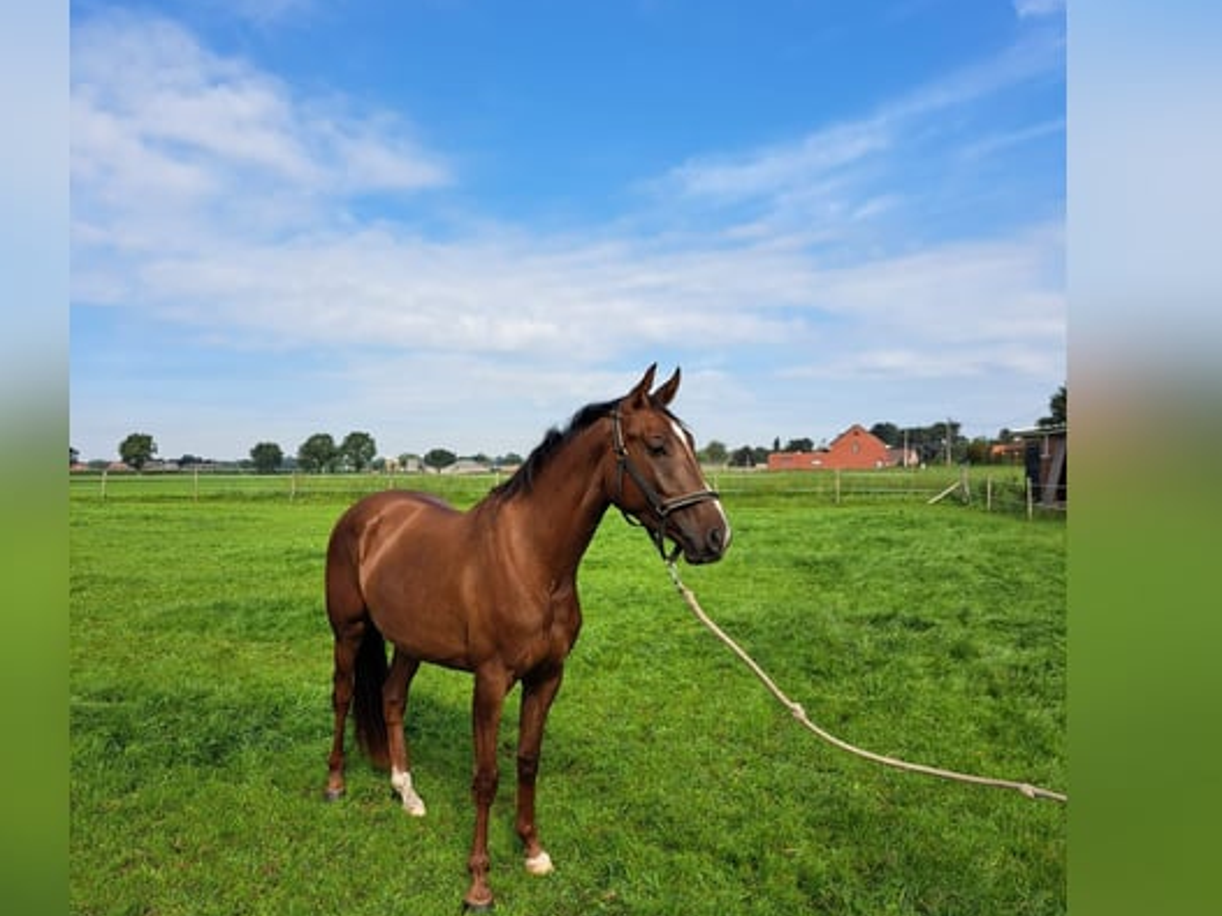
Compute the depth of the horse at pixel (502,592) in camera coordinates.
Looks like 359.5cm.

